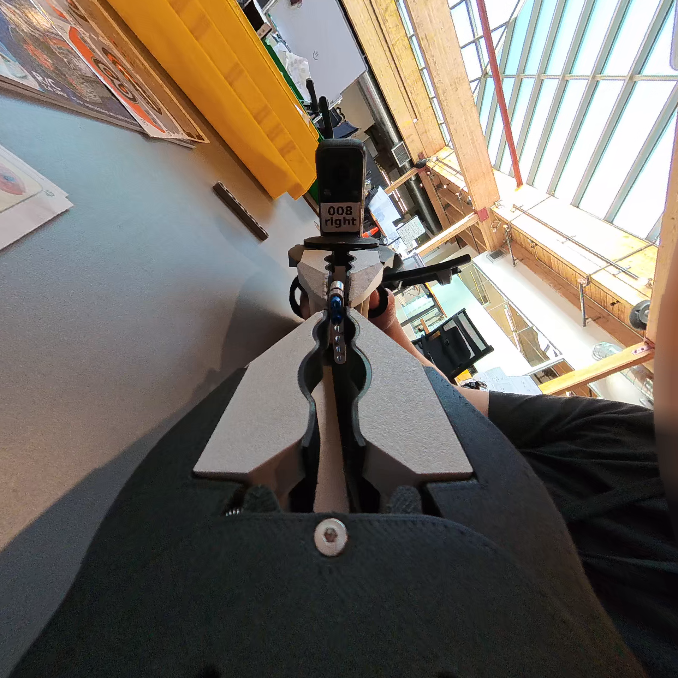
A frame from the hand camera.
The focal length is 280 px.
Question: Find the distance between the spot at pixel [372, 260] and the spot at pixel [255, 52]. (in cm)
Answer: 31.5 cm

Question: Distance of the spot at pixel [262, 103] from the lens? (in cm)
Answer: 35.8 cm

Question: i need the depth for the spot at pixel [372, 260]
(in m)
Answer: 0.213 m

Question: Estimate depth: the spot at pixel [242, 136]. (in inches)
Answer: 15.0 in

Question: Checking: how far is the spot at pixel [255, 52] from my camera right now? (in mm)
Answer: 324 mm

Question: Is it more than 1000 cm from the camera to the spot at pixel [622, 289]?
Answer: no

